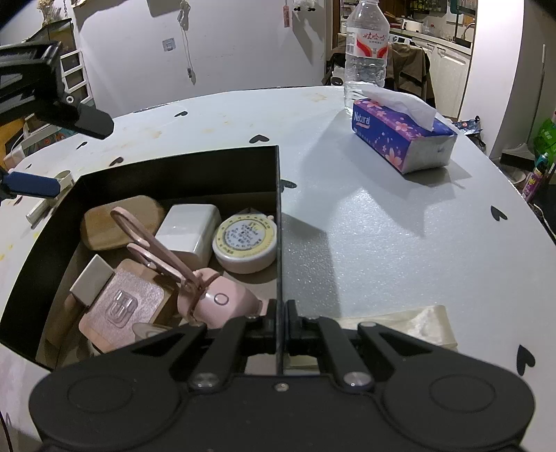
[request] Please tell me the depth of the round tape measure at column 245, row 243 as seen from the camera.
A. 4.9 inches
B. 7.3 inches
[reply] B
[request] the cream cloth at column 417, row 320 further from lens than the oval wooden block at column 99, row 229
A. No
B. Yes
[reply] A
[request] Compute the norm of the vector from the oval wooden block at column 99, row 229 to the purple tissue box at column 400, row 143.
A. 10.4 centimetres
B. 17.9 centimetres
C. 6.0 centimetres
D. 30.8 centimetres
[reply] D
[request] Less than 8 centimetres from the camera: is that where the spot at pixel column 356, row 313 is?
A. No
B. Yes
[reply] A
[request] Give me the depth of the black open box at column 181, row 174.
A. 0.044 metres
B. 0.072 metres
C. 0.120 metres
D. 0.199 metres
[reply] D
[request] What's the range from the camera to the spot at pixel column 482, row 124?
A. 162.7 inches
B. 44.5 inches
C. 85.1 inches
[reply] B
